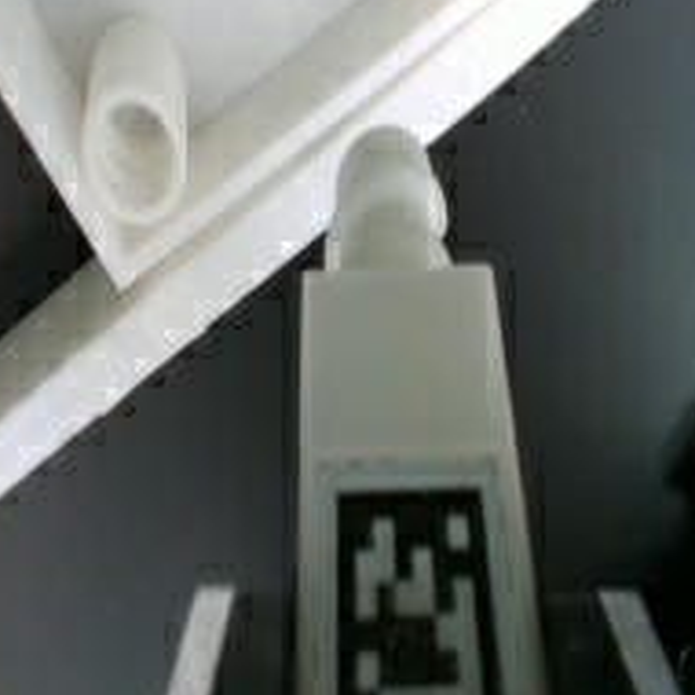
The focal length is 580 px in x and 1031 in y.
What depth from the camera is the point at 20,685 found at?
37.8cm

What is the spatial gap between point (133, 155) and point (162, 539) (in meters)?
0.167

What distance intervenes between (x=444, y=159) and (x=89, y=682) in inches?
11.98

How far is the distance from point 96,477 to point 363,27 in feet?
0.648

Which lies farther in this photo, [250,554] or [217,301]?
[250,554]

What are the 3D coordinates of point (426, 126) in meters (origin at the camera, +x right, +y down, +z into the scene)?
(0.029, -0.047, 0.214)

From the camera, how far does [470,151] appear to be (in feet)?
0.862

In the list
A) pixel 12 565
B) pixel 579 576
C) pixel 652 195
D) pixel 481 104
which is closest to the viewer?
pixel 481 104

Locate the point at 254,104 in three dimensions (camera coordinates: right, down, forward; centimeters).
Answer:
(-3.5, -5.2, 22.0)

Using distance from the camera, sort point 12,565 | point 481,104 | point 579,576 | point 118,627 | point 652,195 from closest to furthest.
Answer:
point 481,104 → point 652,195 → point 12,565 → point 118,627 → point 579,576

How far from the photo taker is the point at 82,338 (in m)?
0.235

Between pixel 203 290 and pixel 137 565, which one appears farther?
pixel 137 565

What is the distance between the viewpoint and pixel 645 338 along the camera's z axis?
1.136ft

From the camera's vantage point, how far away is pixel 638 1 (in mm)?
245

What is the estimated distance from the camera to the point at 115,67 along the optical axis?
0.194m

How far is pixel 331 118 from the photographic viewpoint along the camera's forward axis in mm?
208

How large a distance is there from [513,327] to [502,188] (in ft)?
0.198

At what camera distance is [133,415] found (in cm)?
29.5

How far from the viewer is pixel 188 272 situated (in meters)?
0.225

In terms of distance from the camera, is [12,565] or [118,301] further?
[12,565]

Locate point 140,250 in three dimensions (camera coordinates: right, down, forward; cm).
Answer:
(-7.5, -2.0, 21.5)

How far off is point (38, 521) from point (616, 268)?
32.1 cm

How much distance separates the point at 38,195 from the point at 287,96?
0.102 m
